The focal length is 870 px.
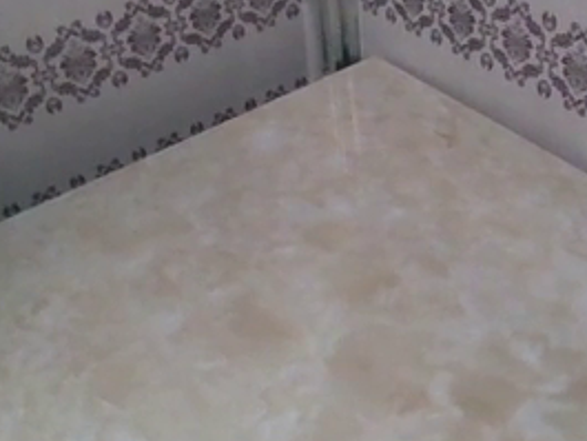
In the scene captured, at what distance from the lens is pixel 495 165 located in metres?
0.653

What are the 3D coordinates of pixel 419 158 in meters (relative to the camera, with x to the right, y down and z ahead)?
(0.097, -0.048, 0.668)

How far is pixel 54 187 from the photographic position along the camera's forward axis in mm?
753

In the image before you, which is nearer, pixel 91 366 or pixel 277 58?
pixel 91 366

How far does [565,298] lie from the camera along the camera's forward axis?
53.9cm

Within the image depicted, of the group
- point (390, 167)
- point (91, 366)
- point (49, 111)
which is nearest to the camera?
point (91, 366)

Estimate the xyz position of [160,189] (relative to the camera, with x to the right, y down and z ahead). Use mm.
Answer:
(-102, -25, 675)

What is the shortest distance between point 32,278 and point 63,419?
133 millimetres

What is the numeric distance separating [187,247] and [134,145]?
19.3cm

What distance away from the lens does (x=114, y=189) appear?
0.682m

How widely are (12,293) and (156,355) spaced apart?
0.414 ft

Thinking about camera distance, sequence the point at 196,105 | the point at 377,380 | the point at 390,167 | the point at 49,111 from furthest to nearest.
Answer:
the point at 196,105
the point at 49,111
the point at 390,167
the point at 377,380

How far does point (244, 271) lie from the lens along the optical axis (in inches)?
23.27

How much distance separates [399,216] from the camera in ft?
2.029

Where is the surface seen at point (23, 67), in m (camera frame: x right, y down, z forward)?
(-0.212, -0.120, 0.684)

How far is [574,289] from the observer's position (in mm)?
543

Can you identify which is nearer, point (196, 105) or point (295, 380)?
point (295, 380)

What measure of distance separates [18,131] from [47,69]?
56 millimetres

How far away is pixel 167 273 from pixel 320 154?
165mm

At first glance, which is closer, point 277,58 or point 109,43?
point 109,43

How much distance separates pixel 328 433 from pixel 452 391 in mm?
74

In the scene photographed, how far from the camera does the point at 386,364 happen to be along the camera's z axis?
51.5 centimetres

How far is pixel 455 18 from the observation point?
0.696m
